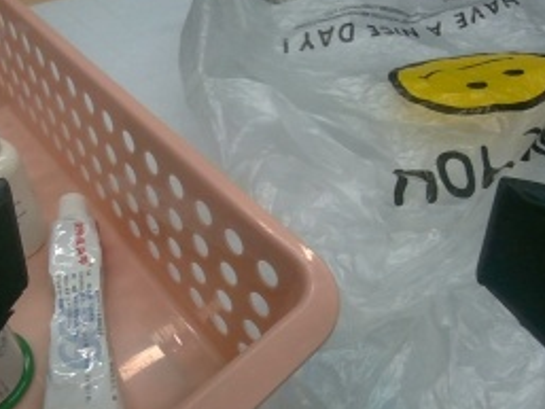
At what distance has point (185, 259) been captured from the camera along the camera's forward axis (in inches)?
6.74

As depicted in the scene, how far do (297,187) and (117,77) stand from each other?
15.8cm

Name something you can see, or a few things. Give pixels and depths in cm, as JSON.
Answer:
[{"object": "tube", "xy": [77, 329], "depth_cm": 16.7}, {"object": "basket", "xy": [289, 276], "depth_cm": 12.6}, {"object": "bag", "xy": [437, 128], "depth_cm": 31.0}]

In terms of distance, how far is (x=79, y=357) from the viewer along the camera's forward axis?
0.161 meters

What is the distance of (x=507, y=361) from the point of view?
202mm

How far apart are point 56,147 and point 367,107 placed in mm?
201

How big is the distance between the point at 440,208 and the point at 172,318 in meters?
0.158

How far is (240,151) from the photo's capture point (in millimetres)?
275

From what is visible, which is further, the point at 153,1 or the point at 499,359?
the point at 153,1

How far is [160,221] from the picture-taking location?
17.3 cm

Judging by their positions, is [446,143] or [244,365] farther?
[446,143]

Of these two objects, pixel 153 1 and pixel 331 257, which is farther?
pixel 153 1

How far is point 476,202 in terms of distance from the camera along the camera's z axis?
0.269 metres

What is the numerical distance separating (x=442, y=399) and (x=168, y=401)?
0.108m

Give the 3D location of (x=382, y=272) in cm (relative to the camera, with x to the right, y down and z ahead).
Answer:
(5.2, 3.3, 22.7)

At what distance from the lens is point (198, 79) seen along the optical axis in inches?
12.67

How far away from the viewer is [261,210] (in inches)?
5.19

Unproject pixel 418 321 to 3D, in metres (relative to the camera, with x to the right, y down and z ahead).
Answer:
(0.065, 0.052, 0.210)
